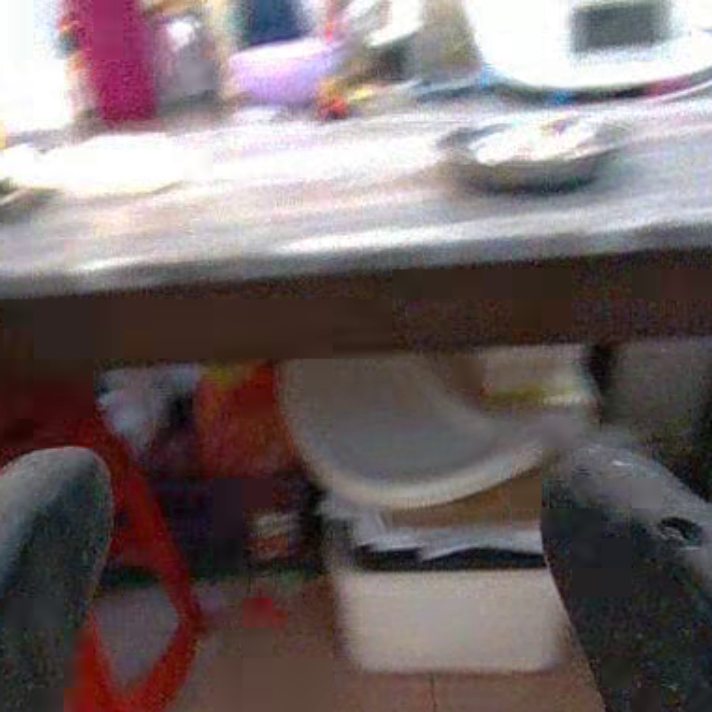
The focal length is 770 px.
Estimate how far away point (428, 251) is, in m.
0.481
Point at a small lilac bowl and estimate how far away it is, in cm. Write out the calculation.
Pixel: (275, 73)
Edge pixels: (233, 82), (336, 67)
Apparent size = sqrt((336 - 233)^2 + (82 - 67)^2) = 104 px
True size: about 12.3 cm
Distance from the camera = focal length * true size / apparent size = 770 * 12.3 / 104 = 91.1 cm
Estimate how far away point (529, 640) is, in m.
0.954
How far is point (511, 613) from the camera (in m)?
0.927
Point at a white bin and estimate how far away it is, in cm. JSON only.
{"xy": [462, 621], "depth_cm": 94.1}
